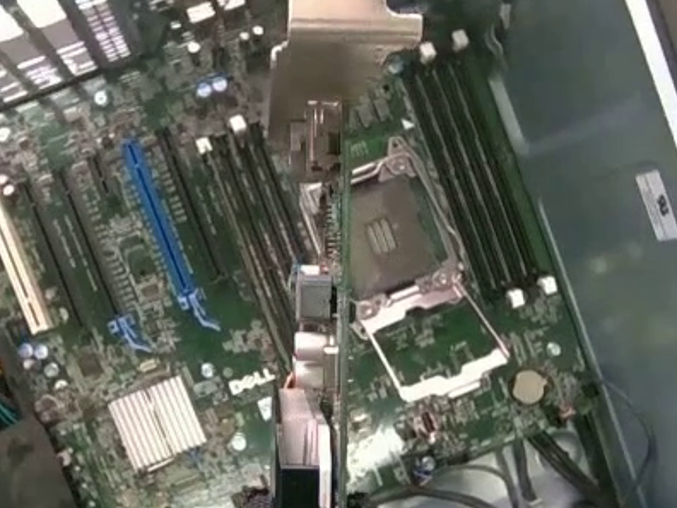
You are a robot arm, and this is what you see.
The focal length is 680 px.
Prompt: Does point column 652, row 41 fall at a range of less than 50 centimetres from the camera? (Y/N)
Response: Y

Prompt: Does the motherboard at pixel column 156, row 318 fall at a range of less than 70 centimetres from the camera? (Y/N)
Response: Y

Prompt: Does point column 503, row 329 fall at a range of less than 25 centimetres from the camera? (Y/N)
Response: N

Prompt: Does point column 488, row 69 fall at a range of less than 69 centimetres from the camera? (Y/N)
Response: Y

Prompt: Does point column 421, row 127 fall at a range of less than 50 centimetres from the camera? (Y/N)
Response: Y

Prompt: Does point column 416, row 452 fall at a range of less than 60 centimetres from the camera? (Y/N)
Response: Y

